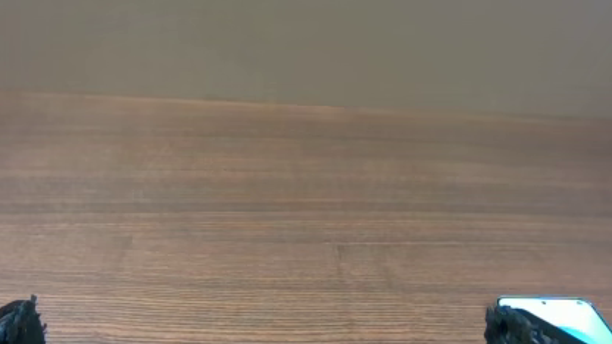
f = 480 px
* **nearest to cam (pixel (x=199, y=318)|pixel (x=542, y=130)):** pixel (x=199, y=318)
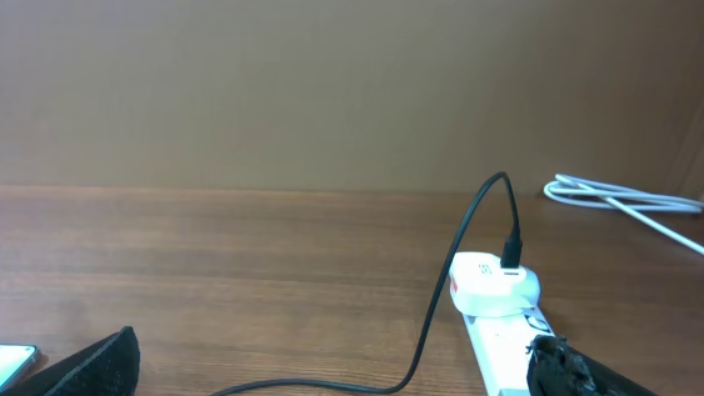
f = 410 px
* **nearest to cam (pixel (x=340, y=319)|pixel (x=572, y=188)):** pixel (x=340, y=319)
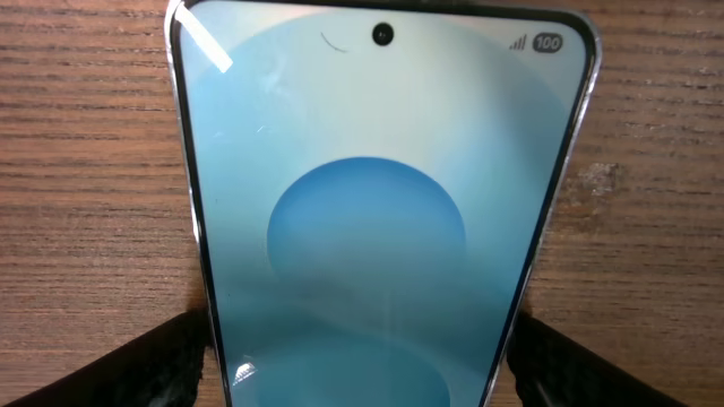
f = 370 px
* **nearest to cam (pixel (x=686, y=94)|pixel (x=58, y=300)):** pixel (x=686, y=94)
